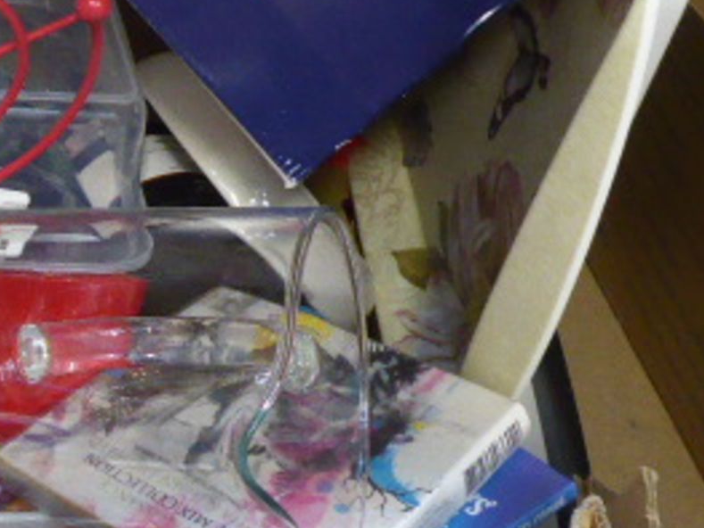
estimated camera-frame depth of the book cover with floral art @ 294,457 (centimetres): 73.2
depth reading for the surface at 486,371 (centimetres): 73.7
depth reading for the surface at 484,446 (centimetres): 70.7
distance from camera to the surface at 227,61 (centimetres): 76.1
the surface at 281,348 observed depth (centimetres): 76.6
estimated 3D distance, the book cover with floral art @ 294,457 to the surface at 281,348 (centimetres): 4.8
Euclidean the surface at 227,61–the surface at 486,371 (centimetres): 14.0
